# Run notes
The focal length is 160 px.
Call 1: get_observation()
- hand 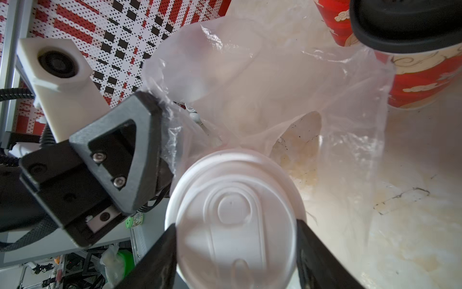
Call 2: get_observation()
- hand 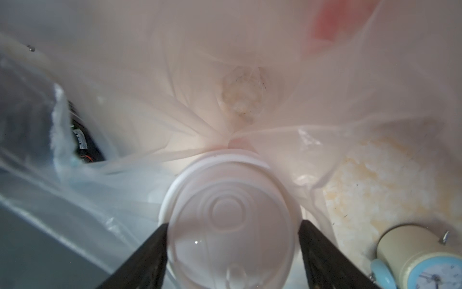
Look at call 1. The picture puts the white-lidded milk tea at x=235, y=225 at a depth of 9 cm.
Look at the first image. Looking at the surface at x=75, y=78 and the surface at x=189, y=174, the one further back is the surface at x=75, y=78.
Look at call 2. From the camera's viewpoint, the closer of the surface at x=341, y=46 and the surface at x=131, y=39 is the surface at x=341, y=46.
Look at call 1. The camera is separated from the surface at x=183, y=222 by 9 cm.
